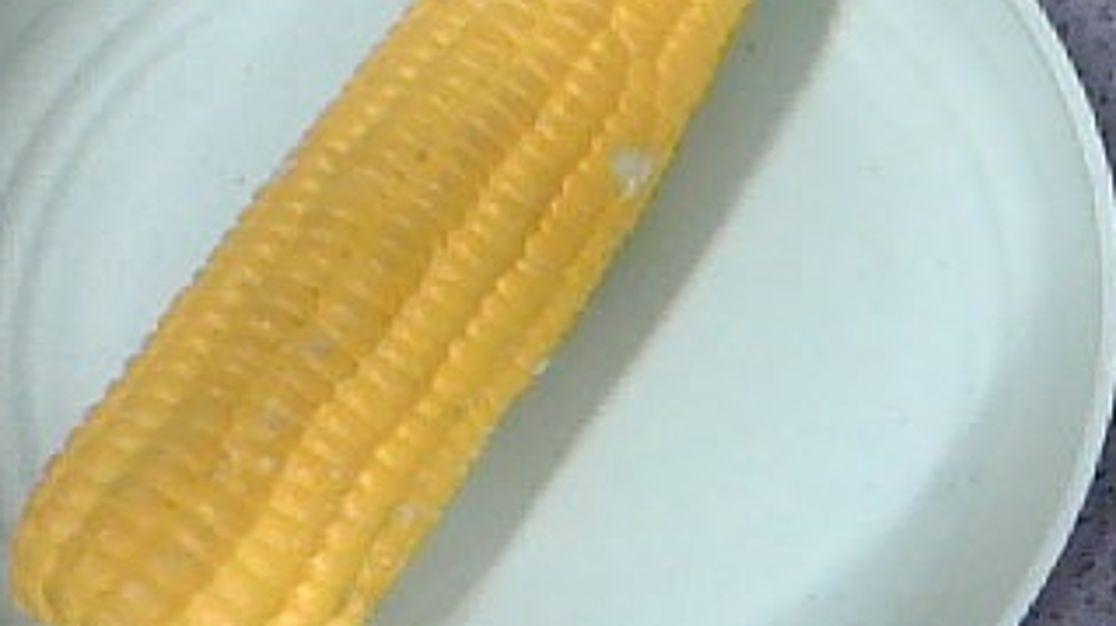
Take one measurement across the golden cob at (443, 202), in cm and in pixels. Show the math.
Actual size ≈ 4.5 cm
Endpoints: (325, 112), (580, 308)
Size in the image = √((580 − 325)² + (308 − 112)²) = 322 px
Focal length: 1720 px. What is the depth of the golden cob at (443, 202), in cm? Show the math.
Depth = focal length × actual size ÷ size in the image = 1720 × 4.5 ÷ 322 = 24.0 cm
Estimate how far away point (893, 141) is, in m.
0.292
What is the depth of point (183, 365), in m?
0.232
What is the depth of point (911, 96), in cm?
29.3
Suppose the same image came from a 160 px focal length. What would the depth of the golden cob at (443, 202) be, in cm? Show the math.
Depth = focal length × actual size ÷ size in the image = 160 × 4.5 ÷ 322 = 2.2 cm
